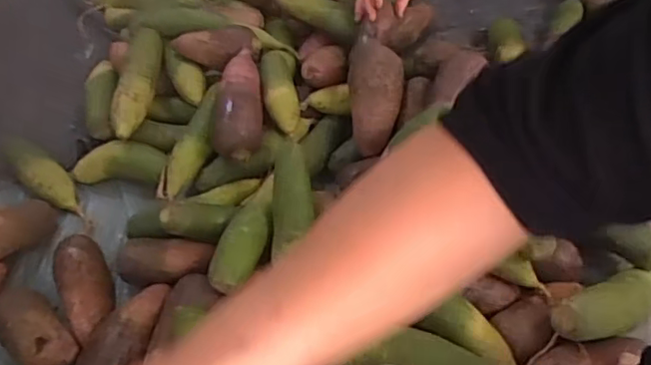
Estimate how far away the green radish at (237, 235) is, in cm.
77.5
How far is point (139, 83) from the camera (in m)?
0.942
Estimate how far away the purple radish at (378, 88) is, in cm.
90.9
